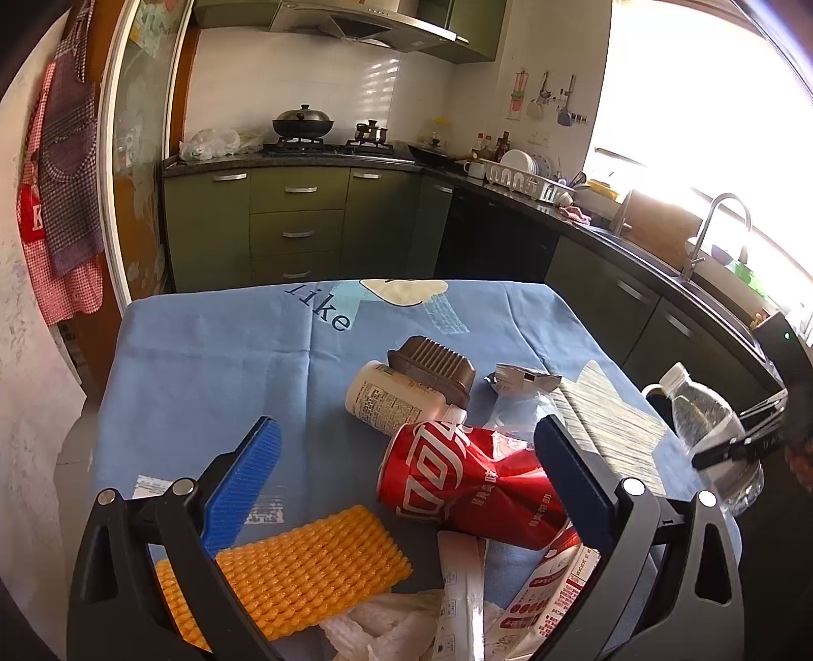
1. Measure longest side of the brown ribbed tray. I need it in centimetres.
6.0 cm
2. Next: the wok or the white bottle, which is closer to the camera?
the white bottle
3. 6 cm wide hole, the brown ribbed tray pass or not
yes
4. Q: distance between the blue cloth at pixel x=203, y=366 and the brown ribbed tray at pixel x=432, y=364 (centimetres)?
20.4 cm
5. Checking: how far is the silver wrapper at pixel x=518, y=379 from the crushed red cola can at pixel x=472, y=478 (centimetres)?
12.6 cm
